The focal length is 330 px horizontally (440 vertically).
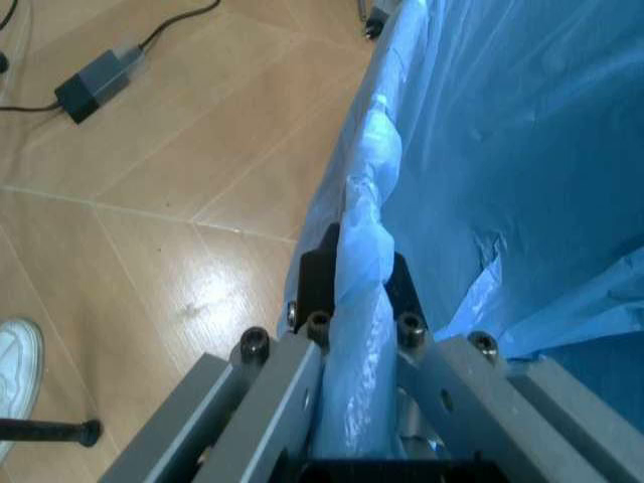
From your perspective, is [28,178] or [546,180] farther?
[28,178]

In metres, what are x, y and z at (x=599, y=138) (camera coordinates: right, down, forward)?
(0.146, -0.040, 0.172)

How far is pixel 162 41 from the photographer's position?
0.726m

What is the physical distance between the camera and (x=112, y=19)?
2.341 ft

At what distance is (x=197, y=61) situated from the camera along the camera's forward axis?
2.404 ft

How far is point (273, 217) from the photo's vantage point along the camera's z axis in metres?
0.698

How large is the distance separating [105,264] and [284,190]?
1.203ft

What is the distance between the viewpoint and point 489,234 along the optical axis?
0.240 metres

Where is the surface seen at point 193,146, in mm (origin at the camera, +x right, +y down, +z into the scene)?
(-277, -150, 694)

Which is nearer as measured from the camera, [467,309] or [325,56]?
[467,309]

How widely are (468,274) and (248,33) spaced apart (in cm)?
71.0

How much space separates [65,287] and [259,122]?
0.449 metres

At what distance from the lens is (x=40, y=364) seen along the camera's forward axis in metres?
0.566

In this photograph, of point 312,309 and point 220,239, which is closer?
point 312,309

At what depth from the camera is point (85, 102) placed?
2.114 ft

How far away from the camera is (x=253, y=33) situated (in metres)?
0.772

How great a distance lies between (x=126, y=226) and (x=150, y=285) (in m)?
0.102

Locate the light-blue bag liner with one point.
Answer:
[366,303]
